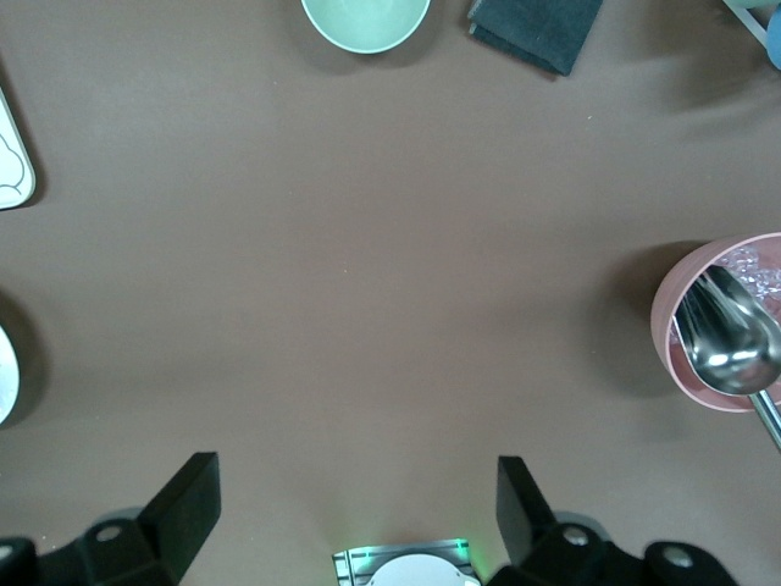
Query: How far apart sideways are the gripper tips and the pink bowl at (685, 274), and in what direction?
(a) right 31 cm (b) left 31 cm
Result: a
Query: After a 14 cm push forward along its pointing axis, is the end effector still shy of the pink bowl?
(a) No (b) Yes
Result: b
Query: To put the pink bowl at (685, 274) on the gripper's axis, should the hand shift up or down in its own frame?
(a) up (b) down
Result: a
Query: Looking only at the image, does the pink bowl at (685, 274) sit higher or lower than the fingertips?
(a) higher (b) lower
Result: a
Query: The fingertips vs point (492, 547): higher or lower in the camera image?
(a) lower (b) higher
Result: b
